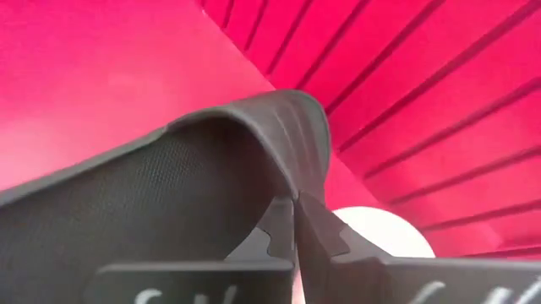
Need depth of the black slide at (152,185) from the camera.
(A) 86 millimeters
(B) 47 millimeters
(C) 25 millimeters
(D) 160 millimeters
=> (D)
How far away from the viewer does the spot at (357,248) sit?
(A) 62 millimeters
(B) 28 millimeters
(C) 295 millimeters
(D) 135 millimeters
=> (A)
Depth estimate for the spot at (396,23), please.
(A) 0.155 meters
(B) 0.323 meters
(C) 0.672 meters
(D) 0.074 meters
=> (A)
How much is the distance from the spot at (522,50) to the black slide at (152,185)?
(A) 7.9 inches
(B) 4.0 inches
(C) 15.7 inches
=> (A)
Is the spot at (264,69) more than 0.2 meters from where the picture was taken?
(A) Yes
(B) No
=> (A)
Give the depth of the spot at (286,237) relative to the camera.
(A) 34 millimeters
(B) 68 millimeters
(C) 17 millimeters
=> (B)
